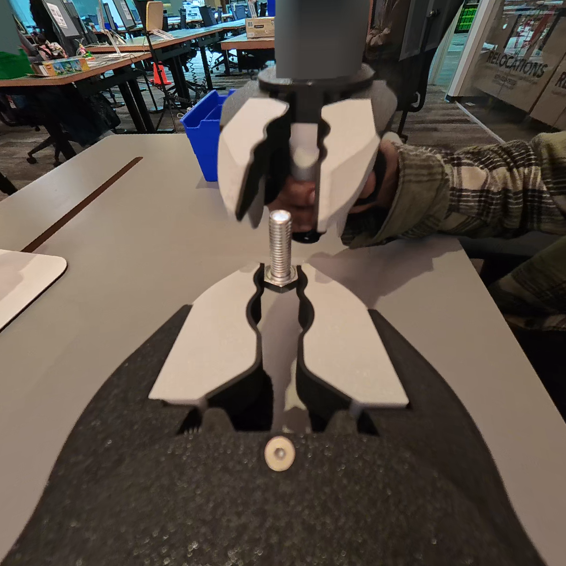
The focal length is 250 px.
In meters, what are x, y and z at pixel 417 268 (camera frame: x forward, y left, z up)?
(0.293, -0.160, 0.018)

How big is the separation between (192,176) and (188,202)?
3.85 inches

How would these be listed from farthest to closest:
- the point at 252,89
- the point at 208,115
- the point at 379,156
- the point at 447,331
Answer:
the point at 208,115
the point at 447,331
the point at 379,156
the point at 252,89

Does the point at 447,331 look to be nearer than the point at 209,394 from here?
No

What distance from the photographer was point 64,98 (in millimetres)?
2068

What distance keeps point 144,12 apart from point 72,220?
3.66 meters

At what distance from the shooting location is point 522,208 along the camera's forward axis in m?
0.28

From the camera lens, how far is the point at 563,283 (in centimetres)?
26.2

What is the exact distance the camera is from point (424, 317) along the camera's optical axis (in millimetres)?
247

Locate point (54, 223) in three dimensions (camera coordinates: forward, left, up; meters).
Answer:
(0.394, 0.364, 0.096)

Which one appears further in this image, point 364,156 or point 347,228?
point 347,228

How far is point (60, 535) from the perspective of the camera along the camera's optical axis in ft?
0.13

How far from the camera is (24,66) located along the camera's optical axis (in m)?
1.64

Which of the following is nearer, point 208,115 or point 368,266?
point 368,266

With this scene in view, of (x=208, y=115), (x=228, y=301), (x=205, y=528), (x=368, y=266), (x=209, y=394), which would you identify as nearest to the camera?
(x=205, y=528)

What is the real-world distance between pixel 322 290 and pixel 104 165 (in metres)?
0.65

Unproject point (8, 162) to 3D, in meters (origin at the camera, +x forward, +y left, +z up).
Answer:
(2.548, 2.831, 1.249)

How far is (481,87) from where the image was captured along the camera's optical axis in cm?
302.9

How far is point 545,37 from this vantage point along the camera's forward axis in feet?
7.45

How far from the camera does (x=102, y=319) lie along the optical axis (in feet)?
0.86

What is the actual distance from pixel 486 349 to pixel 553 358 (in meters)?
0.12

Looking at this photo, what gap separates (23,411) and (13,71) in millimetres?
2576

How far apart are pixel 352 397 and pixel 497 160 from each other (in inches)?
14.19
